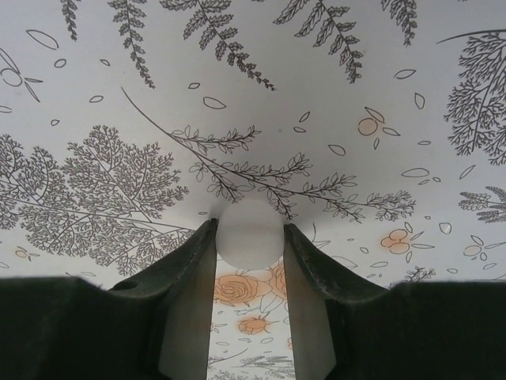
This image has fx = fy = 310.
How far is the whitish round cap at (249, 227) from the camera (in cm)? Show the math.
Physical span ≈ 3.4 cm
Edges: (245, 198), (255, 269)
Span in pixels = √((255 - 245)² + (269 - 198)²) = 72 px
Distance = focal length × physical span / span in pixels = 310 × 3.4 / 72 = 14.6 cm
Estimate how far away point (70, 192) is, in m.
0.141
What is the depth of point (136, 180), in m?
0.136
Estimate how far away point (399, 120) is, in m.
0.117
